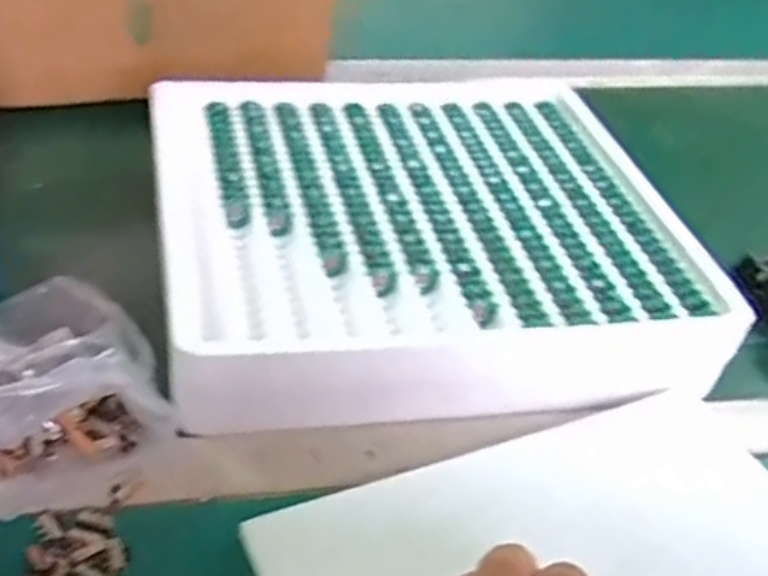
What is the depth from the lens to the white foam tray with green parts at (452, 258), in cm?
53.8
